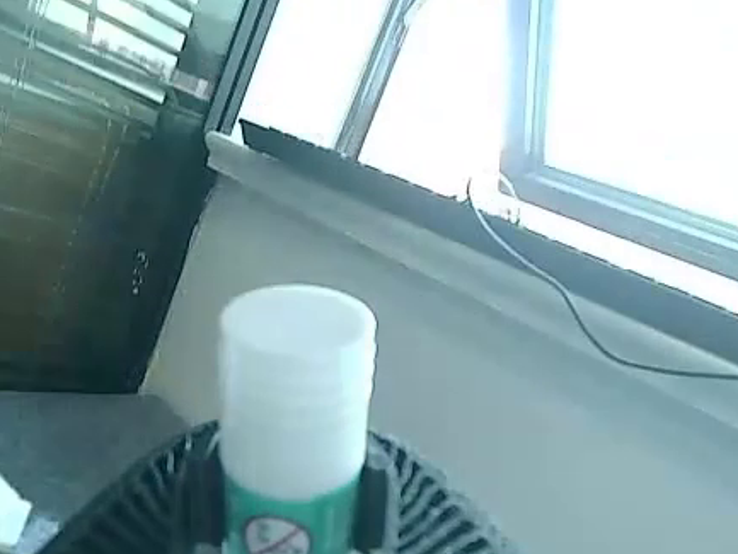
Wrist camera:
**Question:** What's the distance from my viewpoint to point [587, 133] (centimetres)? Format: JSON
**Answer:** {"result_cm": 94.3}

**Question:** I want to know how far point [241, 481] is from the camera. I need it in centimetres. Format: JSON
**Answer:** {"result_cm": 10.9}

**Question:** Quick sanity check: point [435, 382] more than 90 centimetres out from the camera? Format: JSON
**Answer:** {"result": false}

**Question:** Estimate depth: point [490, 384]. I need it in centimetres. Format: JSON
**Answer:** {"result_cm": 49.4}

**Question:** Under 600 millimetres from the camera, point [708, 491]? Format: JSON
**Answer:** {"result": true}

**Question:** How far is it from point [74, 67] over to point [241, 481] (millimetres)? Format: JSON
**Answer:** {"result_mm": 597}

